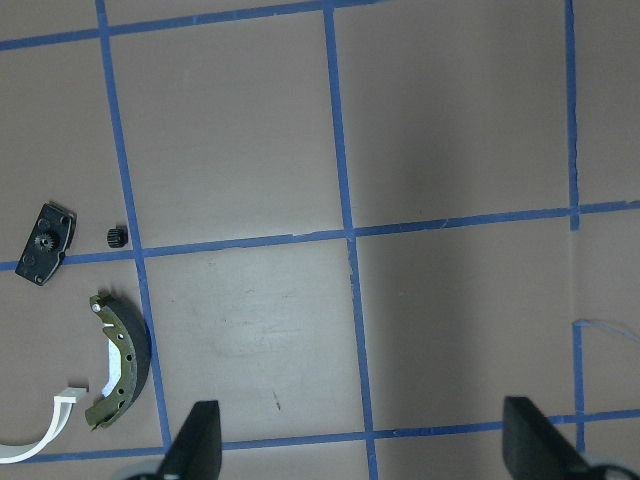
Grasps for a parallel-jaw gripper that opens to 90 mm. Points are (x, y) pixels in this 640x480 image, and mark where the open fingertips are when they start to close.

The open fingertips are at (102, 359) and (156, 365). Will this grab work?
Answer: Yes

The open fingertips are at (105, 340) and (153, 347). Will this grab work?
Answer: Yes

